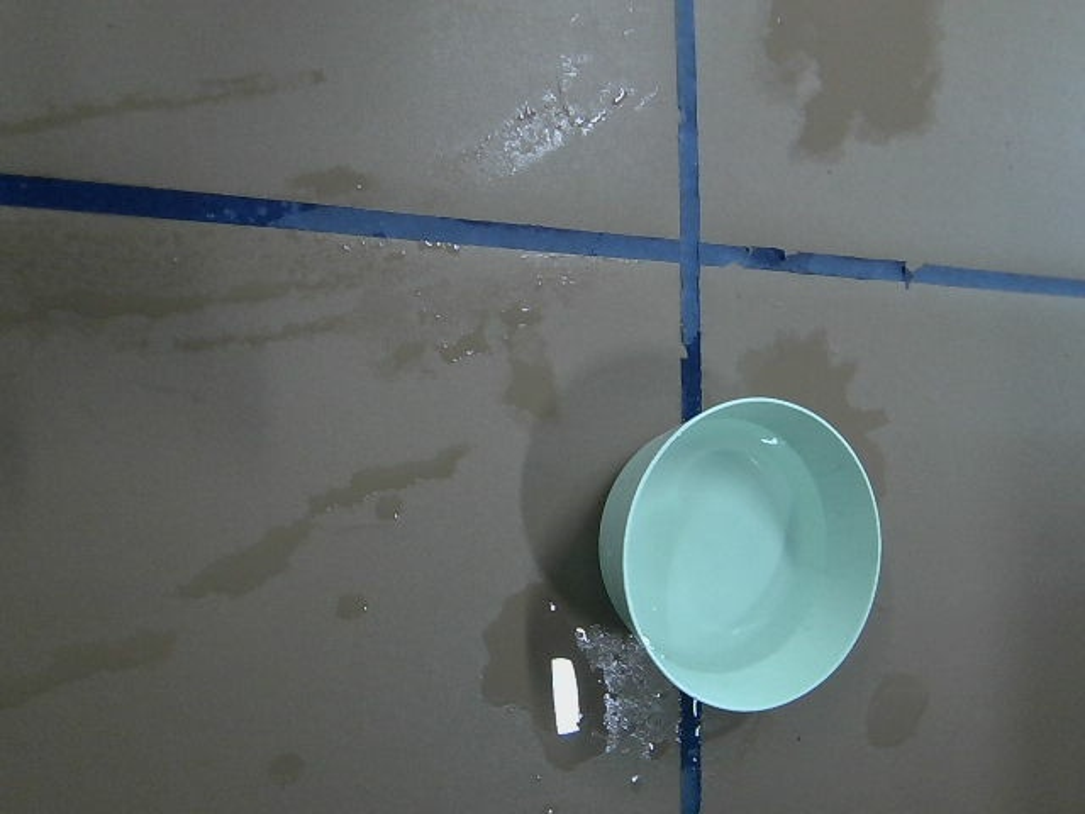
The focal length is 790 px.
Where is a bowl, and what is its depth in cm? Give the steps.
Location: (740, 535)
Edge pixels: (678, 427), (820, 682)
Apparent size = √((820 - 678)² + (682 - 427)²) = 292 px
Actual size ≈ 11.7 cm
Depth = focal length · actual size / apparent size = 790 · 11.7 / 292 = 31.7 cm
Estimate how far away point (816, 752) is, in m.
0.36
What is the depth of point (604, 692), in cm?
32.5
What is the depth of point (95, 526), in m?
0.26
